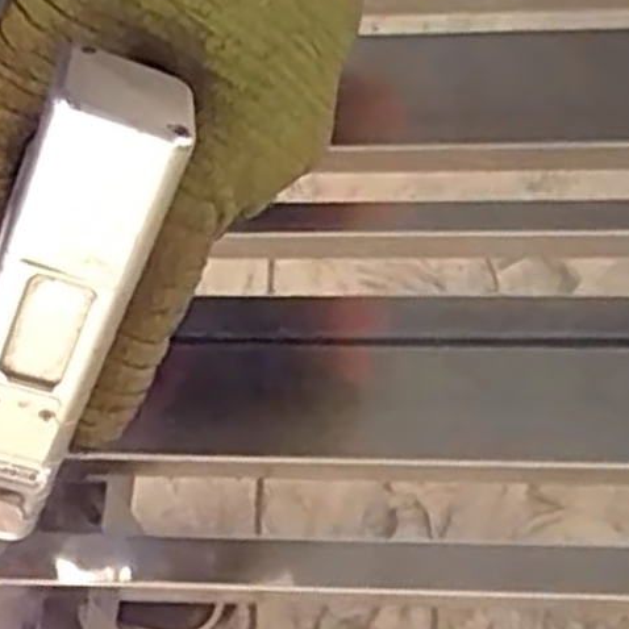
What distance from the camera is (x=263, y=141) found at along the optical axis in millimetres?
277

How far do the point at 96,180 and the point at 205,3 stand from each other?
0.063m

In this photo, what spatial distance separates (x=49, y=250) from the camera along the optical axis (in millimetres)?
241

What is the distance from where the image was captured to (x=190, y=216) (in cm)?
27.2

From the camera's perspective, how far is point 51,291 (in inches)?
9.85

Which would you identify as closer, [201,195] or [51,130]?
[51,130]

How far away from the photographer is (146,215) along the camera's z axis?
0.238 m

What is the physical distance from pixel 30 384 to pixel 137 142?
0.243ft

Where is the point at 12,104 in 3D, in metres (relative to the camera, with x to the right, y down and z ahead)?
(-0.082, -0.057, 0.275)

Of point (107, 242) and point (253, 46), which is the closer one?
point (107, 242)

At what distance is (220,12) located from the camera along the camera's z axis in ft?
0.871

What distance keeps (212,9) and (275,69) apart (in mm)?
23

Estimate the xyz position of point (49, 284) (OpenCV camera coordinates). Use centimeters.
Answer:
(-6.5, -0.7, 25.0)

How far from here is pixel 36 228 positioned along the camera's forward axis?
0.782 ft

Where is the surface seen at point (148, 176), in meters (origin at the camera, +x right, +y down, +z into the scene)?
(-0.038, -0.031, 0.233)

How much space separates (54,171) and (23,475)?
93 millimetres

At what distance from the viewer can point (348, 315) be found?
1.440 ft

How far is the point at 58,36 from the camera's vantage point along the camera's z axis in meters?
0.267

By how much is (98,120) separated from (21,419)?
3.43 inches

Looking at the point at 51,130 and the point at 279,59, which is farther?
the point at 279,59
